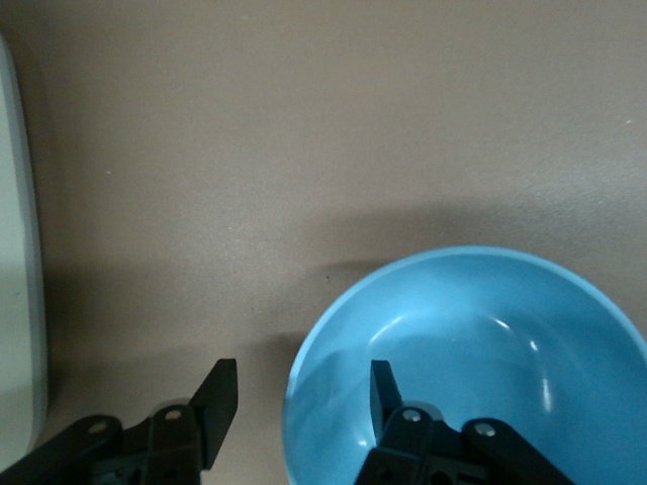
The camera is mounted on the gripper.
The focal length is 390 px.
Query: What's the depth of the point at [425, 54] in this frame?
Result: 7.5 in
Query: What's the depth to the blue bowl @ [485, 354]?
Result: 7.1 in
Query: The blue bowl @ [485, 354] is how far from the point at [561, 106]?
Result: 4.9 in
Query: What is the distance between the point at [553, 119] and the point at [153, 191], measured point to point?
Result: 7.9 in
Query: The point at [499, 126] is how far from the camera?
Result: 7.4 in
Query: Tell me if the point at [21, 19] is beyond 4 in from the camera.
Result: Yes
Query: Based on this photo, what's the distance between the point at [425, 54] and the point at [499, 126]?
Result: 2.0 in
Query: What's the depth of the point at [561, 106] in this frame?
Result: 7.4 in
